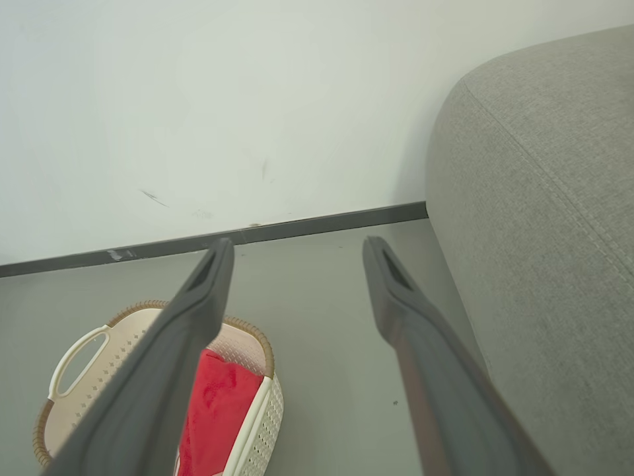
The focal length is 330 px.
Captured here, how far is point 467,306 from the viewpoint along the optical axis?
1.347 ft

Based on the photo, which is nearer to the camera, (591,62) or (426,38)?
(591,62)

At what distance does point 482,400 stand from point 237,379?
438 millimetres

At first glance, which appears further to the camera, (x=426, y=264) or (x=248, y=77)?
(x=426, y=264)

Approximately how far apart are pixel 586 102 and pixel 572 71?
2.33 inches

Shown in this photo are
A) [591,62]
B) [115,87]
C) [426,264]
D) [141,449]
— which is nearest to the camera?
[141,449]

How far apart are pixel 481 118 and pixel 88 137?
62.7 cm

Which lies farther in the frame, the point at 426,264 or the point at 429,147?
the point at 426,264

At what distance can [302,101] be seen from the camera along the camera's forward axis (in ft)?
1.70

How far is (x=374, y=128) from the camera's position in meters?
0.55

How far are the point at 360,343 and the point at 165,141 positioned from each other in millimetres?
490

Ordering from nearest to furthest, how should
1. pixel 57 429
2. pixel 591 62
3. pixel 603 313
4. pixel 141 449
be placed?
pixel 141 449 < pixel 603 313 < pixel 591 62 < pixel 57 429

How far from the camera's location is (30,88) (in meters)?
0.48

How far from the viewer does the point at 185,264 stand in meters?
0.74

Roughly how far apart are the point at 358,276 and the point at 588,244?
1.410 feet

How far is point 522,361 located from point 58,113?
2.422ft

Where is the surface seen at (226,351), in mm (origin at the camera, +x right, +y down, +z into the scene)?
(-137, 171, 483)

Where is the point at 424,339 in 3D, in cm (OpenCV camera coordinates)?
(2.2, 2.1, 7.1)

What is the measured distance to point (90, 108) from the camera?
514mm

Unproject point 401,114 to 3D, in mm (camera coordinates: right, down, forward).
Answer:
(134, -198, 535)

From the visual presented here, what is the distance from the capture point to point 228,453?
0.39m

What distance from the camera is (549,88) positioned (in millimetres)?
310

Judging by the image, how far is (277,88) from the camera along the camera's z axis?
0.50 metres
